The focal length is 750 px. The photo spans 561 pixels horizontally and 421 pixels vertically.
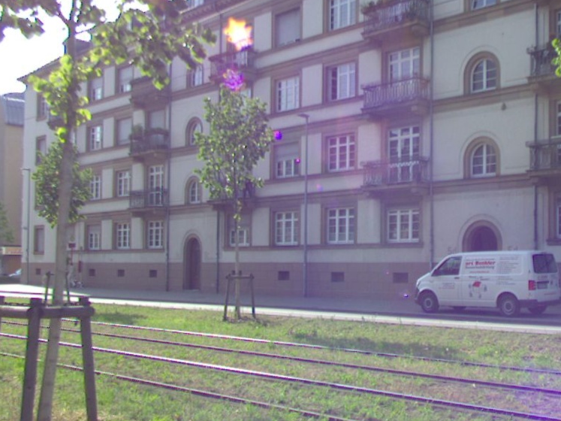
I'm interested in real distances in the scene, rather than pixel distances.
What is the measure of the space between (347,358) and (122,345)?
6.28m

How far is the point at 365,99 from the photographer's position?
32220 millimetres

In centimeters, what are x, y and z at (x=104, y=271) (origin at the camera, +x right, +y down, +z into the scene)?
(-1093, 379, 4860)

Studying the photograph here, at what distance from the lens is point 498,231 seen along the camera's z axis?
2696 cm

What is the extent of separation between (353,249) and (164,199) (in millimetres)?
15181

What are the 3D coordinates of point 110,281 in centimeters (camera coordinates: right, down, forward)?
(-1052, 433, 4804)

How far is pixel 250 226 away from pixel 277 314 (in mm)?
7254

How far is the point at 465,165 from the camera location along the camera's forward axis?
92.7 feet

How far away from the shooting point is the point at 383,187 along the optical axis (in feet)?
103

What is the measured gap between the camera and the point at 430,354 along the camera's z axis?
14.5 metres

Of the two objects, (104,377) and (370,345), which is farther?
(370,345)

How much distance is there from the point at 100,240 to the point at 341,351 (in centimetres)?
3597

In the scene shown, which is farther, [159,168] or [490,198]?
[159,168]

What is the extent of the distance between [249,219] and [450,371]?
25954 millimetres

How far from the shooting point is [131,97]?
4569cm

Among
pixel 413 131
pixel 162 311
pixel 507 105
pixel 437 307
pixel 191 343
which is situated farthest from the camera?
pixel 162 311

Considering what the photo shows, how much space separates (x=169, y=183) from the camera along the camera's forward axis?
1715 inches

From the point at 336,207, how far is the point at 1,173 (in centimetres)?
5803

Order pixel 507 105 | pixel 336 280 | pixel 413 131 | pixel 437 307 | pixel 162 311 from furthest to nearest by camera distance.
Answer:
pixel 162 311, pixel 336 280, pixel 413 131, pixel 507 105, pixel 437 307

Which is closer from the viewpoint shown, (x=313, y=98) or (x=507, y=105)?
(x=507, y=105)

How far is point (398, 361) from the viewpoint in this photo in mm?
13756

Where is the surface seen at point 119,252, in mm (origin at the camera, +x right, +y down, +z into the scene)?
(-9945, 2566, 48231)

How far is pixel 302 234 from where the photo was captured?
3499cm
